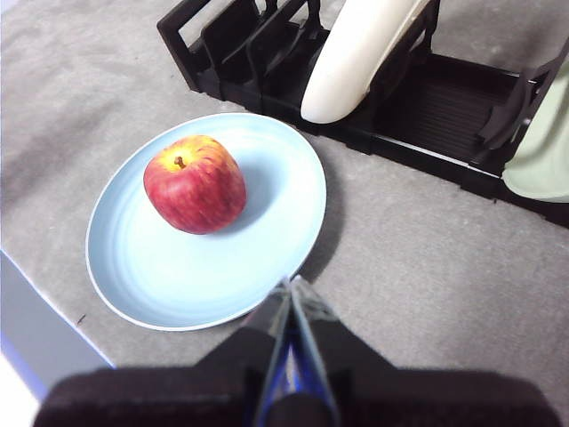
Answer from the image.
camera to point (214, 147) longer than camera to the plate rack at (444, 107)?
no
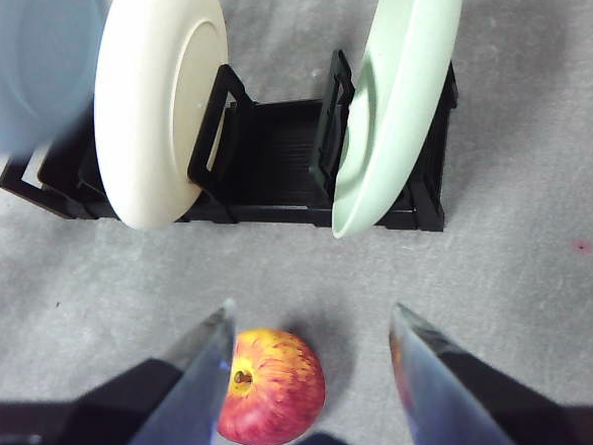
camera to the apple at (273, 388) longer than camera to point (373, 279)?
no
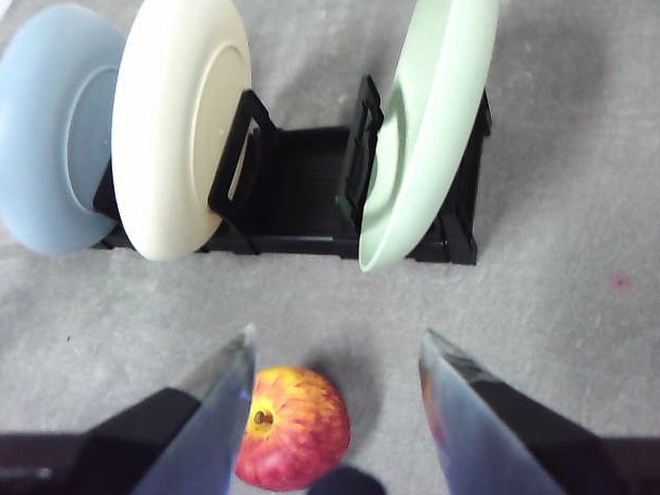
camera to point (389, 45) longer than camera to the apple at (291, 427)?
yes
